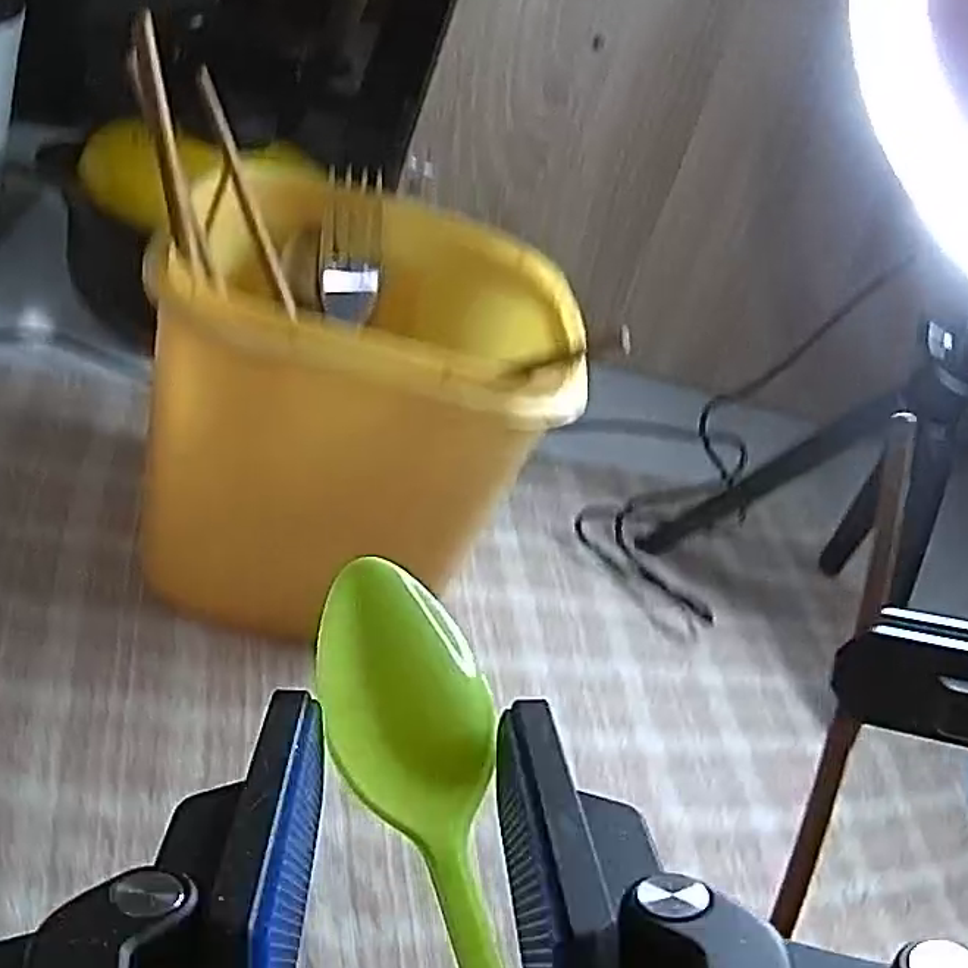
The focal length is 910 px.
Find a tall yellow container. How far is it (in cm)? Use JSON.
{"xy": [306, 445], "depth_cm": 27.5}
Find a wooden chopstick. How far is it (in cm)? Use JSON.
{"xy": [843, 730], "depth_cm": 16.0}
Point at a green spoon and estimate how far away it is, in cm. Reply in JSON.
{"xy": [403, 696], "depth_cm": 12.5}
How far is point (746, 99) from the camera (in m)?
0.512
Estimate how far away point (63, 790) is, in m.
0.266
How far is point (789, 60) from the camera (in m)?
0.498
